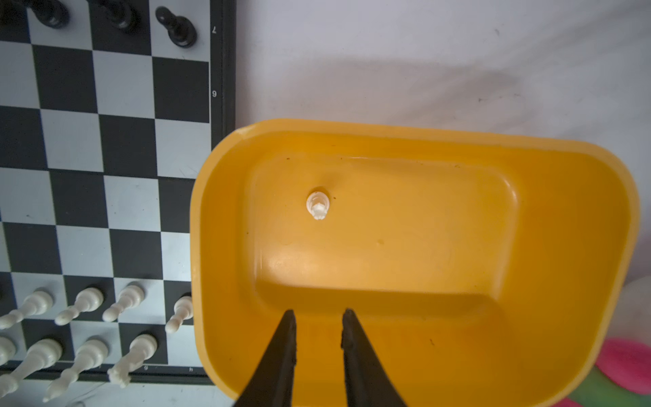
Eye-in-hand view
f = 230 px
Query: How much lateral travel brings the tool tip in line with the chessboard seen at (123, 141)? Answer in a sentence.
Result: Relative to the jaws, the side-to-side position of the chessboard seen at (123, 141) is 0.127 m to the left.
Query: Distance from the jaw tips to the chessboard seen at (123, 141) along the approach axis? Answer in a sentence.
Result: The gripper's remaining advance to be level with the chessboard seen at (123, 141) is 0.089 m.
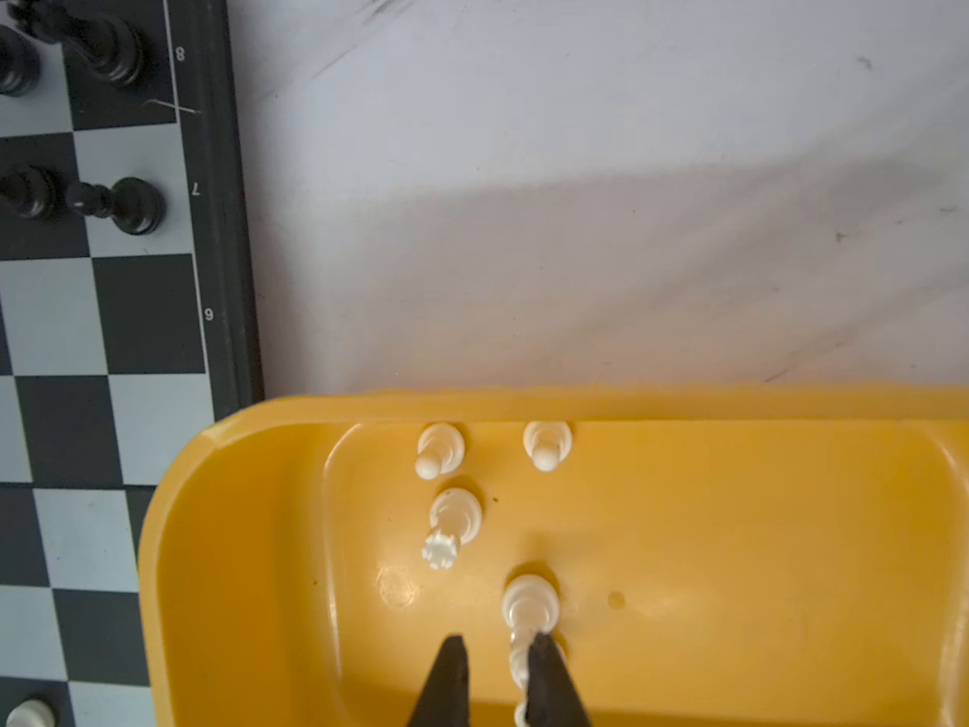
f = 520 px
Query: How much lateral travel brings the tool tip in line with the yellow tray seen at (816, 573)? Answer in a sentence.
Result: Relative to the jaws, the side-to-side position of the yellow tray seen at (816, 573) is 0.106 m to the right.
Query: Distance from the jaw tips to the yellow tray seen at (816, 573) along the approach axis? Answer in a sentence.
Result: The gripper's remaining advance to be level with the yellow tray seen at (816, 573) is 0.059 m.
